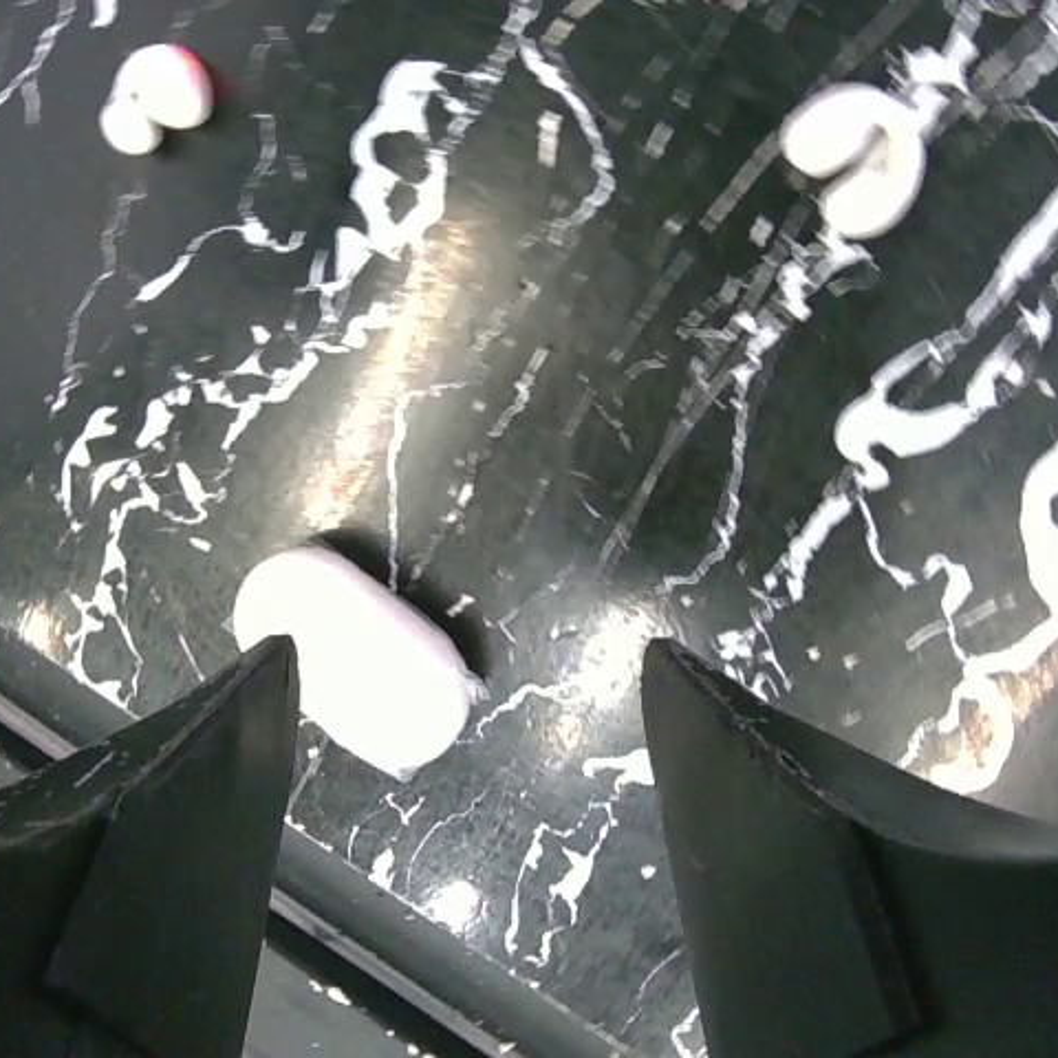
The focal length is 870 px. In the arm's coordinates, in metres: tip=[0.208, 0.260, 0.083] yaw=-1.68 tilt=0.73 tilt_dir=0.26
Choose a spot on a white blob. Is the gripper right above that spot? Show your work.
White blob: at (389, 688)
Where the gripper would land: (554, 561)
Offset right in the picture ≈ -0.038 m
Offset up in the picture ≈ -0.030 m
Picture right, in the arm's axes = (cos(yaw), sin(yaw)) = (cos(-1.68), sin(-1.68)) = (-0.109, -0.994)
Picture up, in the arm's axes = (-sin(yaw), cos(yaw)) = (0.994, -0.109)
Move = offset right · picture right + offset up · picture up = -0.038 · (-0.109, -0.994) + (-0.030) · (0.994, -0.109) = (-0.026, 0.041) m
Target = tip + move = (0.208, 0.260) + (-0.026, 0.041) = (0.182, 0.301) m
Distance to move = √((-0.026)² + 0.041²) = 0.049 m
Lined up (within 0.02 m)? 0.049 ≥ 0.02, so no
